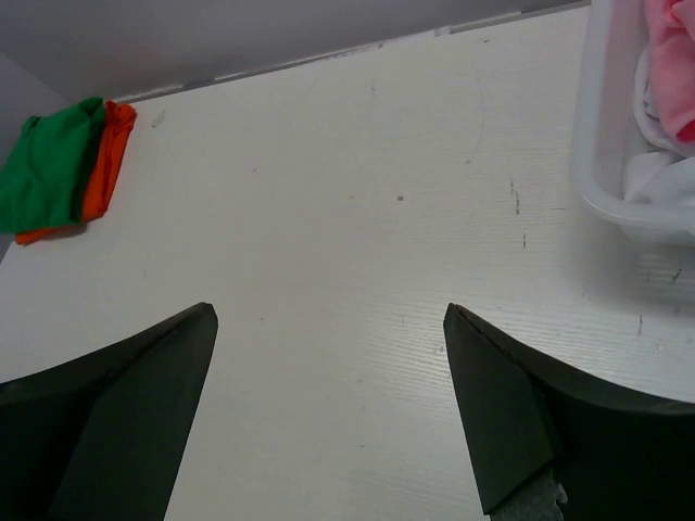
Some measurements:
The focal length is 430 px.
Estimate how much forward motion is left before the fingertips come level with the white t-shirt at pixel <652, 107>. Reply in plain English.
Answer:
Measured along the approach axis, the fingertips are short of the white t-shirt at pixel <652, 107> by 21.9 cm.
how far sideways is the white t-shirt at pixel <652, 107> from the tool tip
Reply in plain English.
Answer:
Measured left/right from the fingertips, the white t-shirt at pixel <652, 107> sits 23.9 cm right.
